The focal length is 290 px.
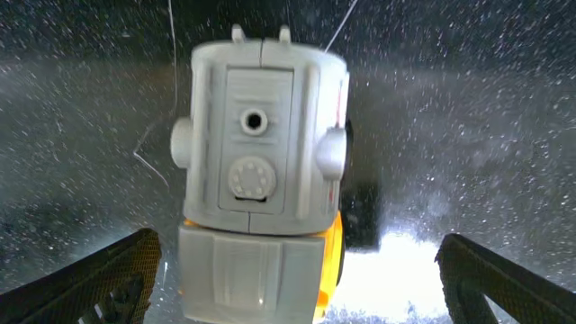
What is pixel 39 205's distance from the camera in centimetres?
15.6

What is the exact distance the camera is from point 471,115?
0.138m

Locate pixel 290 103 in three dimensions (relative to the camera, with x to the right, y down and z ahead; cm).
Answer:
(0.2, -1.6, 7.7)

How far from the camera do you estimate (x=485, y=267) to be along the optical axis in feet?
0.245

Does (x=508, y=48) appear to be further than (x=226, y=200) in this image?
Yes

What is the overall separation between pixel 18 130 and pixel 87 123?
0.129 feet

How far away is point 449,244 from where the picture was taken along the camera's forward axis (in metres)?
0.091

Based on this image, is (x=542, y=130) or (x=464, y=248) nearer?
(x=464, y=248)

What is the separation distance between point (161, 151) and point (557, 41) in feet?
0.644

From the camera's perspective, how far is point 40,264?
0.517ft

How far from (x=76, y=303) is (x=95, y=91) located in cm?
12.2

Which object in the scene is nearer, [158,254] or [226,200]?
[226,200]

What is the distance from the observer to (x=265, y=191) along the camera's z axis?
78mm

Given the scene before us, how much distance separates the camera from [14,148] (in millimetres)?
155

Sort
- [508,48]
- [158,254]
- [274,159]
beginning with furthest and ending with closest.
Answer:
[508,48], [158,254], [274,159]

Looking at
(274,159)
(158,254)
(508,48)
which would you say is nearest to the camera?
(274,159)

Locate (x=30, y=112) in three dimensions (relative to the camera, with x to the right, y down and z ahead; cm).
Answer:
(-13.3, -2.6, 15.3)

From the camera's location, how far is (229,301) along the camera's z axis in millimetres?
82

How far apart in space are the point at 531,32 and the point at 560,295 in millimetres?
129

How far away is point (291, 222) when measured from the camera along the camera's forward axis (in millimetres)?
79

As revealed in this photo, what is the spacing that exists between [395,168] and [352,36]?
0.221 feet

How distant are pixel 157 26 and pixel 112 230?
10.9cm

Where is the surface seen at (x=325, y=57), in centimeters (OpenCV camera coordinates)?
(1.2, -2.9, 8.0)
